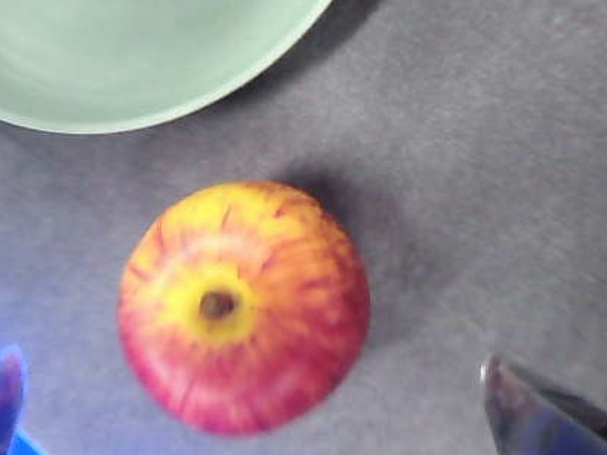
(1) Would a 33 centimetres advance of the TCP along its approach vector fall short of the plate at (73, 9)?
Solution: No
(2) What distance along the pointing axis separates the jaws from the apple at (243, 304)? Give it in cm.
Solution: 3.9
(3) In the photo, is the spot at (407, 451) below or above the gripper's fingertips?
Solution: Below
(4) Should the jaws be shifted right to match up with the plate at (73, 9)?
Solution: No
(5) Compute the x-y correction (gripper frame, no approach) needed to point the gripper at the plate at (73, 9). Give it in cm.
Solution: left by 6.8; up by 6.4
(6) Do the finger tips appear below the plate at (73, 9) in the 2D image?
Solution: Yes
